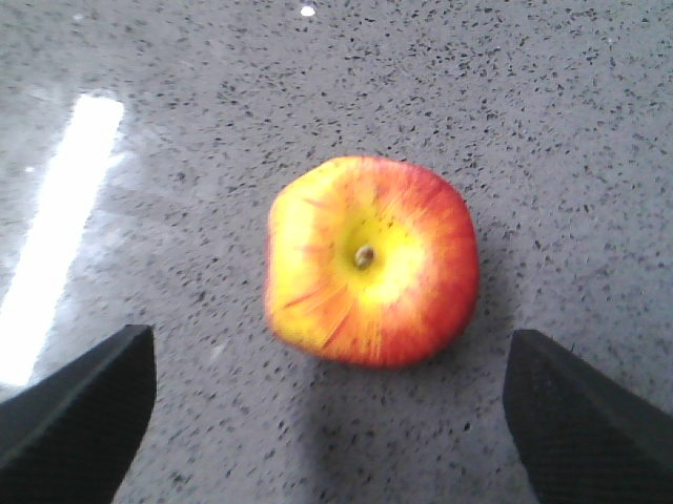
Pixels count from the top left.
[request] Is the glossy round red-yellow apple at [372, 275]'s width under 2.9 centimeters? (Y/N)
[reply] N
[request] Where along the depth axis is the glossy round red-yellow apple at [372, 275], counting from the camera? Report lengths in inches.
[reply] 6.0 inches
